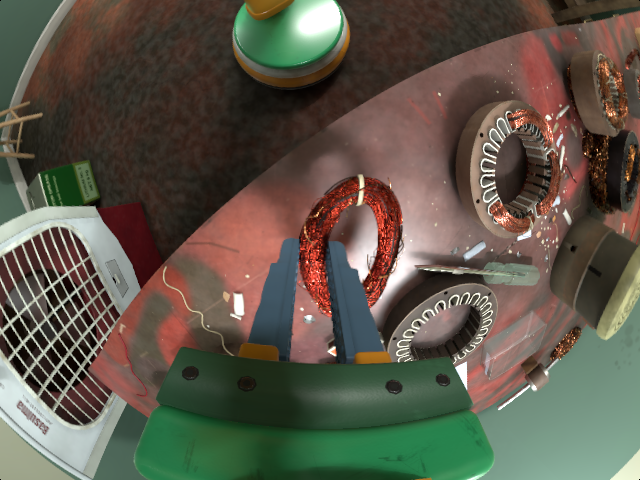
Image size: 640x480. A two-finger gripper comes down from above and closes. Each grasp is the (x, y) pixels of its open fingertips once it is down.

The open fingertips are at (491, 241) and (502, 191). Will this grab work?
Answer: Yes

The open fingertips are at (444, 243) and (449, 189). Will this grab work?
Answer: No

